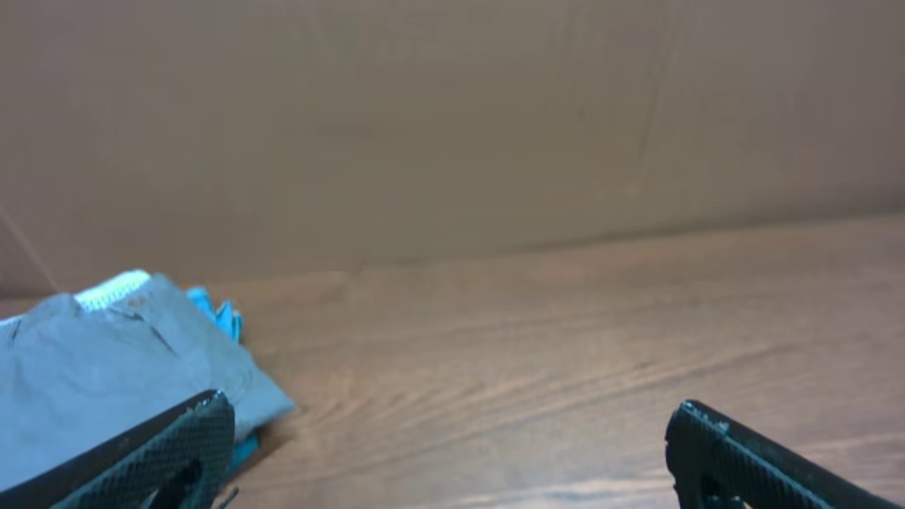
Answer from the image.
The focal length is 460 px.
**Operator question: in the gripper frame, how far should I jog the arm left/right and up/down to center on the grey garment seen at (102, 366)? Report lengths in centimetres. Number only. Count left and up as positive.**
+29.2, -17.7

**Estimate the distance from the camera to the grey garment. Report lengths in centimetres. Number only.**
37.7

